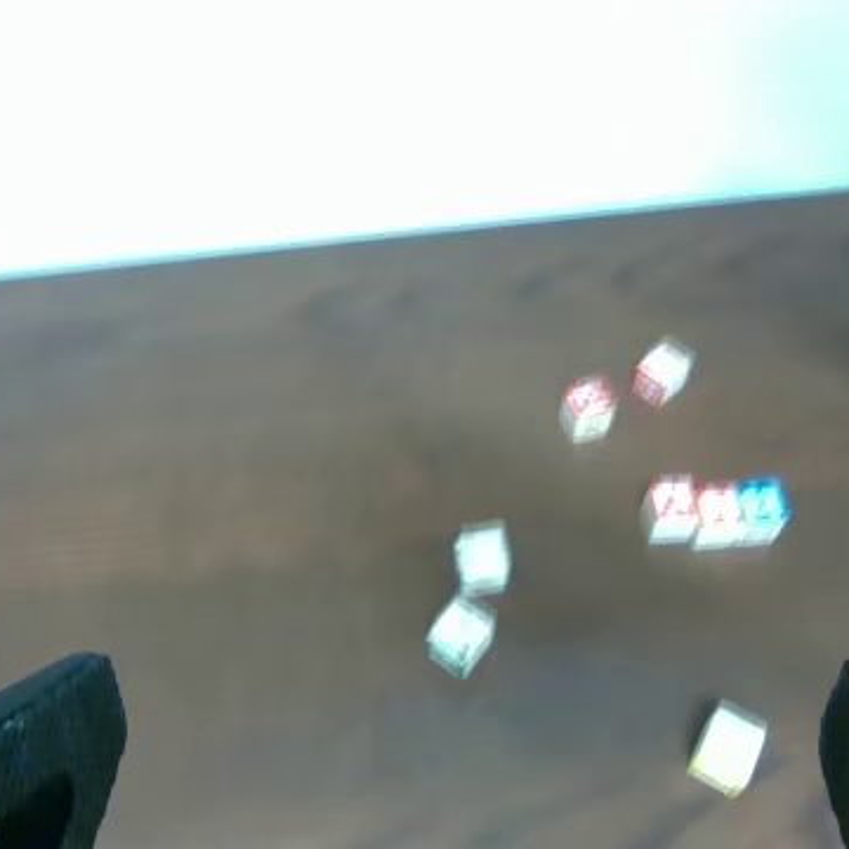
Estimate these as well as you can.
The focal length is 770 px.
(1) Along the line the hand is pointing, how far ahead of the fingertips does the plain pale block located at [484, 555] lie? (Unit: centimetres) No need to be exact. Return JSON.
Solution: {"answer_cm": 35}
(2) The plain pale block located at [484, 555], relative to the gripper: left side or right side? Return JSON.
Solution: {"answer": "right"}
